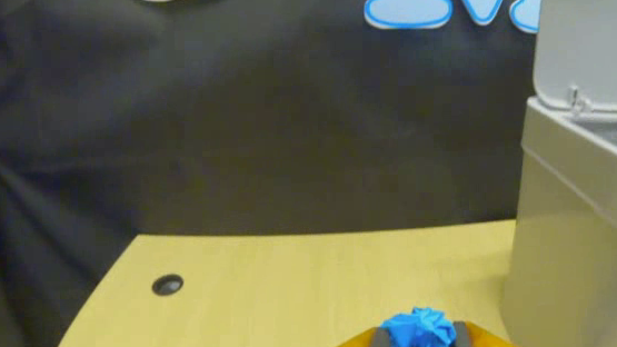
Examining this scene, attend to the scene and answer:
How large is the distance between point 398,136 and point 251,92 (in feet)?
0.773

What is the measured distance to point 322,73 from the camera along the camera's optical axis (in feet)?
1.645

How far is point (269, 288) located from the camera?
49.3 cm

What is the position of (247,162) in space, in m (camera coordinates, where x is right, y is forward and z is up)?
(-0.102, 0.581, 0.019)

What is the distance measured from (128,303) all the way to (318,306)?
0.309 meters

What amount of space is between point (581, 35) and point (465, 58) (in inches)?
8.55

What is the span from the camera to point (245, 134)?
56.0 centimetres

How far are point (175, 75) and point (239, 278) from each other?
0.369 m

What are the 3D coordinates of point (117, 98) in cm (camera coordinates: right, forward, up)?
(-35.1, 55.9, 14.4)

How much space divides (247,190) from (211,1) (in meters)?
0.351

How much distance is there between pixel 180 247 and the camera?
2.072 feet

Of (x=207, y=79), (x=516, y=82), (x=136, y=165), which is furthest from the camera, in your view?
(x=136, y=165)

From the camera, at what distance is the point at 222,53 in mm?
509

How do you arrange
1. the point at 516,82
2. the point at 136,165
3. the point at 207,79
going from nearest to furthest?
the point at 516,82, the point at 207,79, the point at 136,165

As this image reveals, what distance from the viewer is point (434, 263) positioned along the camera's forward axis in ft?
1.612

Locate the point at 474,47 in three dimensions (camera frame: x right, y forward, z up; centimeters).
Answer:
(22.8, 44.6, 21.3)

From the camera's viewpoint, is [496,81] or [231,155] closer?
[496,81]

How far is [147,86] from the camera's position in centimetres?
54.4

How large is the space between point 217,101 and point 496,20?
17.46 inches

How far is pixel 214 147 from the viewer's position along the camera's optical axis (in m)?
0.578

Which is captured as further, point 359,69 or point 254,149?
point 254,149

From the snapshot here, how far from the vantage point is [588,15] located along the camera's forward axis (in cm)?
23.2
